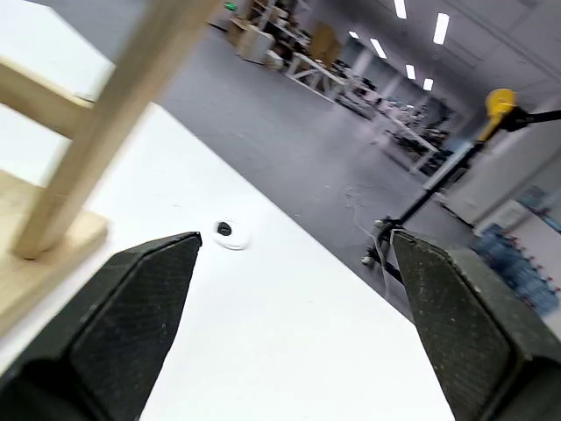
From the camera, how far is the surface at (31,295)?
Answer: Estimated at 18.7 centimetres.
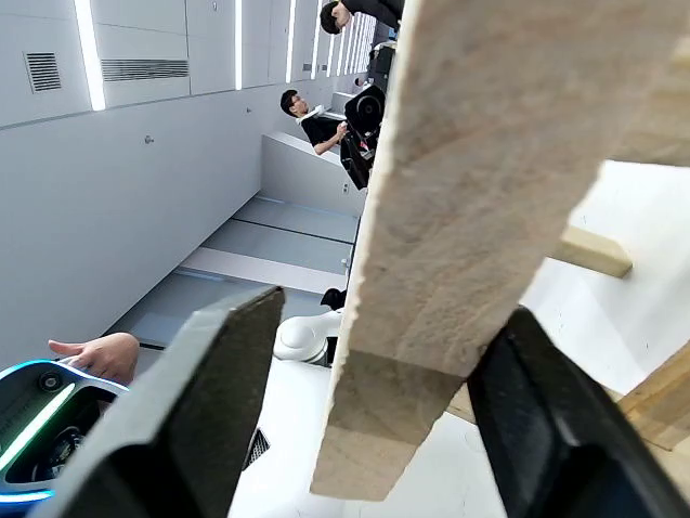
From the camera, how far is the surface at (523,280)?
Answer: Estimated at 6.2 centimetres.
